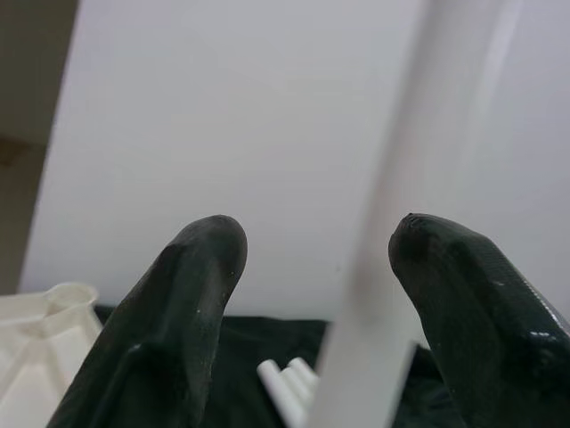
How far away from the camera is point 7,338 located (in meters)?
0.394

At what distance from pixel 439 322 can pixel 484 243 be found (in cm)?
1.8

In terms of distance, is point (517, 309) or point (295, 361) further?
point (295, 361)

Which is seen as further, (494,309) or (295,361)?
(295,361)

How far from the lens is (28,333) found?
405 millimetres

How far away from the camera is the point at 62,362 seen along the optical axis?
37.5cm

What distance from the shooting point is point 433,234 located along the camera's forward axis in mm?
81

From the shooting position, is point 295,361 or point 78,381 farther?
point 295,361

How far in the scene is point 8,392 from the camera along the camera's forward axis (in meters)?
0.322

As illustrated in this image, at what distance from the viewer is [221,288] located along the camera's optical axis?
80 mm

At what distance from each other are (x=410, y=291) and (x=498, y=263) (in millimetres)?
25

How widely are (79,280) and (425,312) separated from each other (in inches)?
17.56

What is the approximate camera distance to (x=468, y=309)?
0.065 metres

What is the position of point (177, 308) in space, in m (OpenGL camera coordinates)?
(-0.019, -0.016, -0.060)

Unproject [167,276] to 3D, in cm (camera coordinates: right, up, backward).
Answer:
(-2.2, -1.2, -6.5)

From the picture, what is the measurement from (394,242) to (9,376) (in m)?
0.403

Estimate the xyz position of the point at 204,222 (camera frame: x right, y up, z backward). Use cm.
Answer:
(-2.0, -0.2, -8.7)

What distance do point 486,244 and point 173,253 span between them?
63 millimetres

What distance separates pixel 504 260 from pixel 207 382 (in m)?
0.062

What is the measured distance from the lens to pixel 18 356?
368mm

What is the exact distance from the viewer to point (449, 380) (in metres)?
0.071
